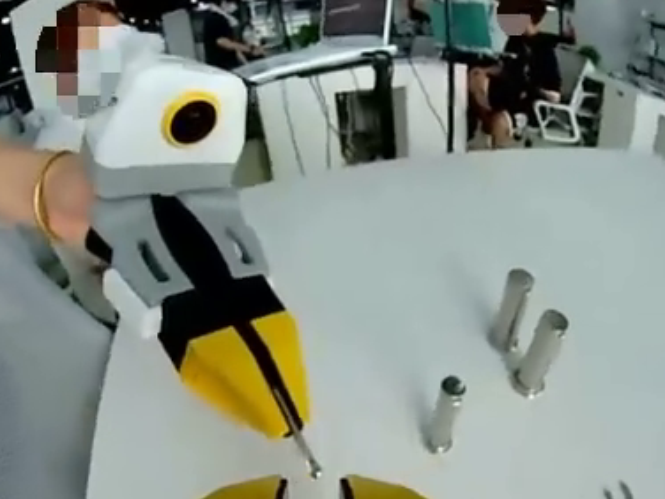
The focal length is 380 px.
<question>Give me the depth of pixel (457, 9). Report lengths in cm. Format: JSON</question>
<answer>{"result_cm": 144.5}</answer>
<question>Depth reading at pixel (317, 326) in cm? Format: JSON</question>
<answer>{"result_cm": 30.5}</answer>
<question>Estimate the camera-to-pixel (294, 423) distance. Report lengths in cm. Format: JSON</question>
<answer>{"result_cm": 12.8}</answer>
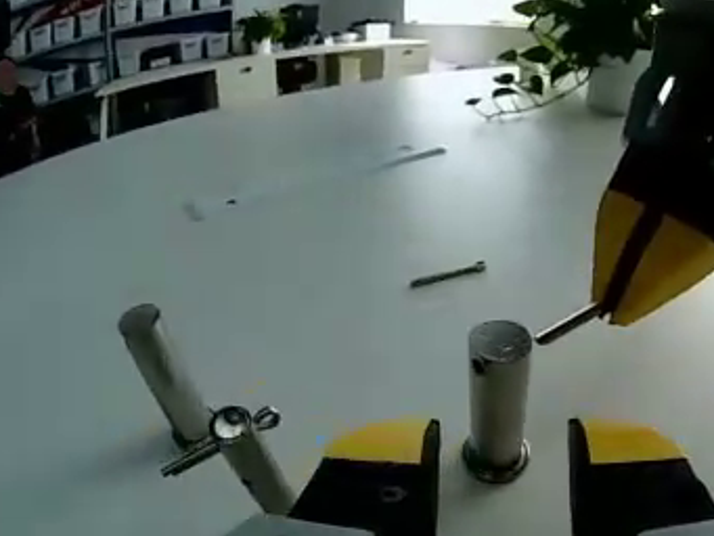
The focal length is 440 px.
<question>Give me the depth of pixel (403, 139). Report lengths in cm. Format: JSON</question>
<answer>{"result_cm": 56.7}</answer>
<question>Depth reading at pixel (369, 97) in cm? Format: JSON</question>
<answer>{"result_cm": 87.1}</answer>
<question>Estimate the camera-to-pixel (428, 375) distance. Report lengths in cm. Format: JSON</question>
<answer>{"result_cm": 20.9}</answer>
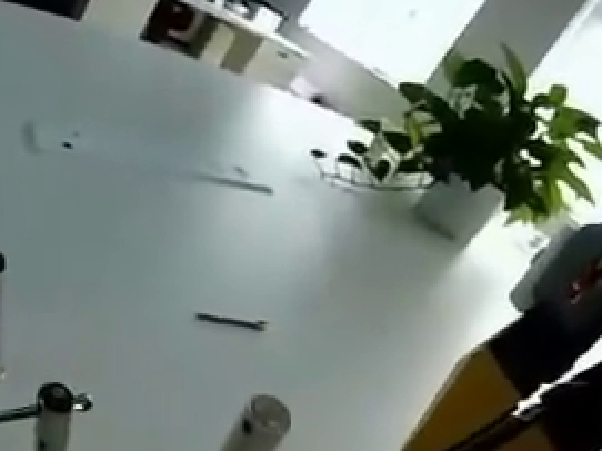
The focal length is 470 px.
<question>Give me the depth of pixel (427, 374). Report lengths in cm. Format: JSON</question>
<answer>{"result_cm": 39.0}</answer>
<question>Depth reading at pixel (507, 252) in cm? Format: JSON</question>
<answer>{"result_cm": 105.0}</answer>
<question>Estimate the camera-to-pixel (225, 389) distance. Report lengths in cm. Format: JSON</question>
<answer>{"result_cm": 26.4}</answer>
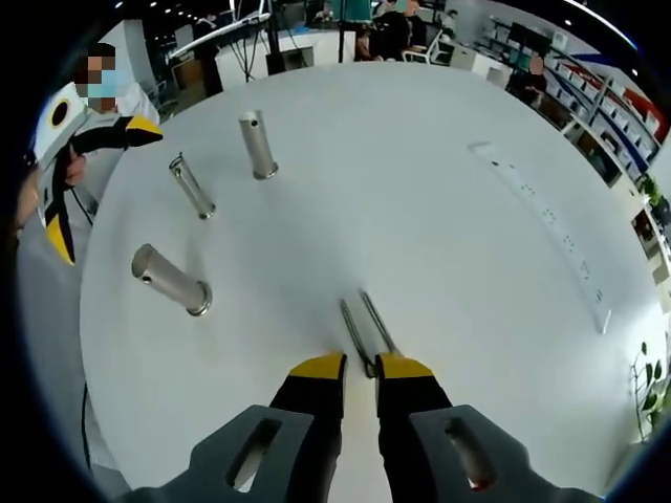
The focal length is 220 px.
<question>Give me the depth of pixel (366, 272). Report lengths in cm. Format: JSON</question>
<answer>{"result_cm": 15.1}</answer>
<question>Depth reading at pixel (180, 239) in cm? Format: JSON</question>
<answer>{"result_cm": 16.1}</answer>
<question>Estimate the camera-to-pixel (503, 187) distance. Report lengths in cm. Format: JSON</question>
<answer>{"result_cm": 20.2}</answer>
